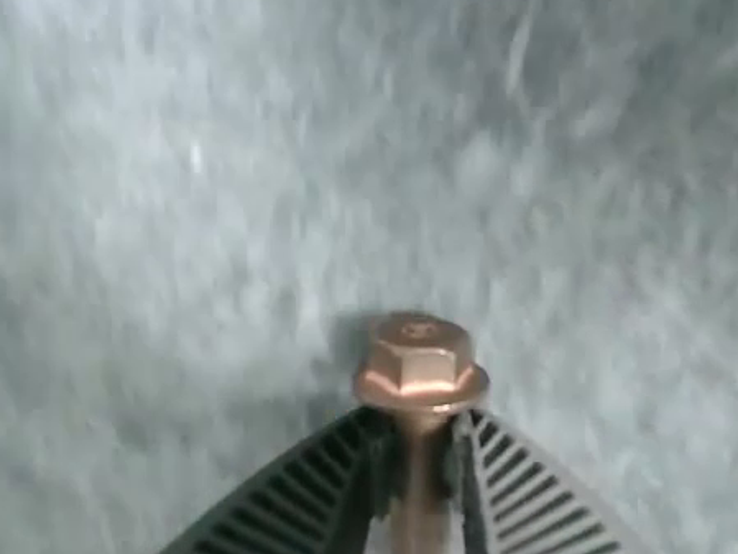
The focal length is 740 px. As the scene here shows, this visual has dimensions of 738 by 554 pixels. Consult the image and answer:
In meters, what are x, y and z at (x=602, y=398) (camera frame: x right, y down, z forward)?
(0.037, 0.019, 0.114)

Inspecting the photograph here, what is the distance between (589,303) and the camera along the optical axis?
0.362 feet

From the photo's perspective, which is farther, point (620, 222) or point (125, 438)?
point (125, 438)

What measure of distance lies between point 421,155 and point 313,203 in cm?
1.8

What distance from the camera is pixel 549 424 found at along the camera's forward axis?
116mm

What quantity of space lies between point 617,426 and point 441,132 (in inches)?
2.11

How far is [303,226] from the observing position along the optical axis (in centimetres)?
11.6

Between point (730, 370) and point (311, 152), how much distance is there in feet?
0.23

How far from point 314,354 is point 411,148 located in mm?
37

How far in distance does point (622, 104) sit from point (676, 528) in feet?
0.23

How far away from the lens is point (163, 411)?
0.13 m

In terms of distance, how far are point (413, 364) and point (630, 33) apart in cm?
5.5

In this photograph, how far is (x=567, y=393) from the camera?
0.376 ft

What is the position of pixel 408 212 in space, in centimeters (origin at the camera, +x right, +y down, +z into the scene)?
(0.6, -1.0, 11.2)

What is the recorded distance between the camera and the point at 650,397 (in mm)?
112

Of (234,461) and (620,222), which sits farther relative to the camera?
(234,461)

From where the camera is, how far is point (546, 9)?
0.10 meters

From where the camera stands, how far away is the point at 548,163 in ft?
0.35

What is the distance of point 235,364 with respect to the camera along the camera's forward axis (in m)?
0.12

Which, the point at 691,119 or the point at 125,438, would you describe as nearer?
the point at 691,119

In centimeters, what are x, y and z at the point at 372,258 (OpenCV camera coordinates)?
(0.1, -0.3, 11.5)
